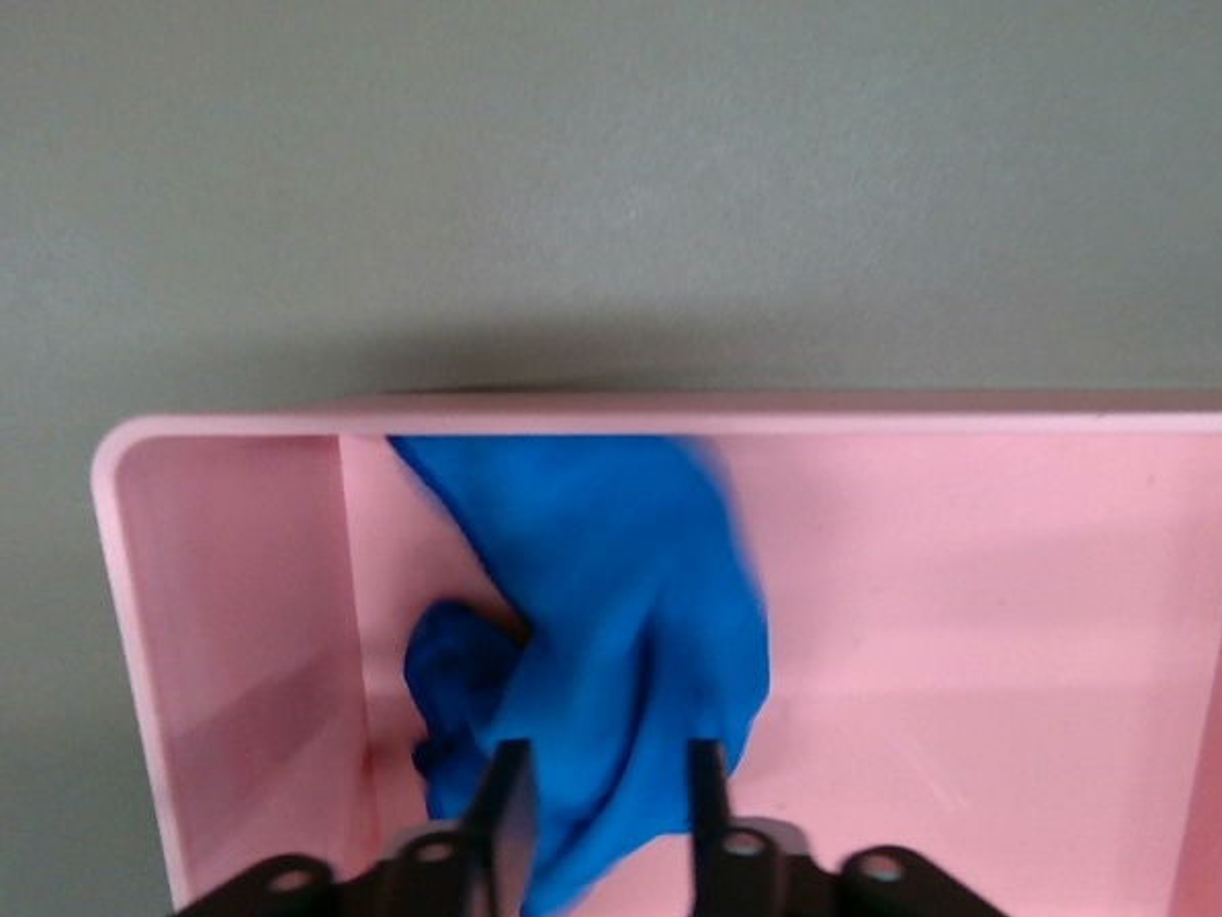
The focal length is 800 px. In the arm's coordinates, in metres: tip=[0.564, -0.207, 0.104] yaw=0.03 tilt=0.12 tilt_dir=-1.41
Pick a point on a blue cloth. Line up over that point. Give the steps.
Blue cloth: at (594, 656)
Where the gripper would land: (615, 667)
Gap right in the image ~ -0.006 m
Gap up in the image ~ 0.003 m
Image right, in the arm's axes = (cos(yaw), sin(yaw)) = (cos(0.03), sin(0.03)) = (1.000, 0.030)
Image up, in the arm's axes = (-sin(yaw), cos(yaw)) = (-0.030, 1.000)
Move = gap right * image right + gap up * image up = -0.006 * (1.000, 0.030) + 0.003 * (-0.030, 1.000) = (-0.006, 0.003) m
Target = tip + move = (0.564, -0.207) + (-0.006, 0.003) = (0.558, -0.204) m
Length of the move = sqrt((-0.006)**2 + 0.003**2) = 0.007 m
Lined up to begin with (within 0.02 m)? 0.007 < 0.02, so yes
